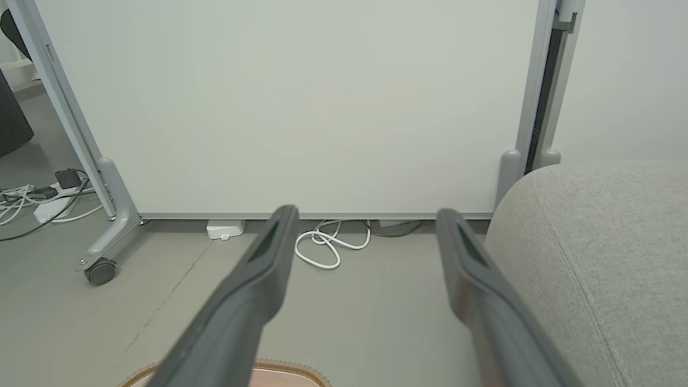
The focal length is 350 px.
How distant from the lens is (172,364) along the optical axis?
6.2 cm

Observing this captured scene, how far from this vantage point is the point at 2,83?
173.2 cm

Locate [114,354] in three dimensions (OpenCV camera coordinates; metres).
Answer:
(-0.432, 0.304, 0.663)

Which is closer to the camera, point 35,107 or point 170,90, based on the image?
point 170,90

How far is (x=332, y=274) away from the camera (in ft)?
2.578

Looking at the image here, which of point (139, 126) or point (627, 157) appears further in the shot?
point (139, 126)

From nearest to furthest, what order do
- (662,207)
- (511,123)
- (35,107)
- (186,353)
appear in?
(186,353) < (662,207) < (511,123) < (35,107)

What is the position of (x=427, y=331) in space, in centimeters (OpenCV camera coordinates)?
(15.5, 25.8, 63.4)

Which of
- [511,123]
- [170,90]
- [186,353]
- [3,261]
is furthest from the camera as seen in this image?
[3,261]

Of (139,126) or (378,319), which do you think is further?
(139,126)

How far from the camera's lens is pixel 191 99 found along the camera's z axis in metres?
0.756

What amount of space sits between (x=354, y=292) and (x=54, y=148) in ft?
5.782

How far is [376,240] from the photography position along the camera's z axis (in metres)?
0.876

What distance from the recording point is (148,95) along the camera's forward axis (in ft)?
2.514

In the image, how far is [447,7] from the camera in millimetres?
591

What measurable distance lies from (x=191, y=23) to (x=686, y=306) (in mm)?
806

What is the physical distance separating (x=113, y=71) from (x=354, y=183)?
559 millimetres

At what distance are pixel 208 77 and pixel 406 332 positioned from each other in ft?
2.094

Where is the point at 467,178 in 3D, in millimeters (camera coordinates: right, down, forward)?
(276, -34, 757)

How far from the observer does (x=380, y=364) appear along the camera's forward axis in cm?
58.9

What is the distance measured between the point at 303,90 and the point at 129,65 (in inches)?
14.32

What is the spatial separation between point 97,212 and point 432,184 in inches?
41.32

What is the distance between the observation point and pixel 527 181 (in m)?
0.444
